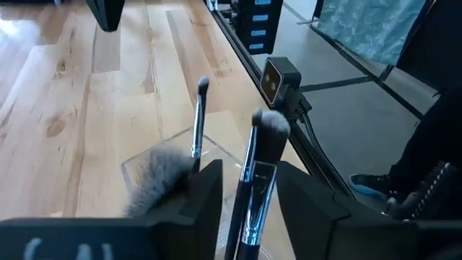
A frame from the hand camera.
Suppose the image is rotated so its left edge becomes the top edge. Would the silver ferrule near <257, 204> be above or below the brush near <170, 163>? below
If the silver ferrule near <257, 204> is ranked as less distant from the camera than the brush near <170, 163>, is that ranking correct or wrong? wrong
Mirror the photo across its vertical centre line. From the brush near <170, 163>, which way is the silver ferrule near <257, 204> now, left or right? left
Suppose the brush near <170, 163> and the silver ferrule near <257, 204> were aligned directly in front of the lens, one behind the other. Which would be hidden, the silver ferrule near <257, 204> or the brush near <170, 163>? the silver ferrule
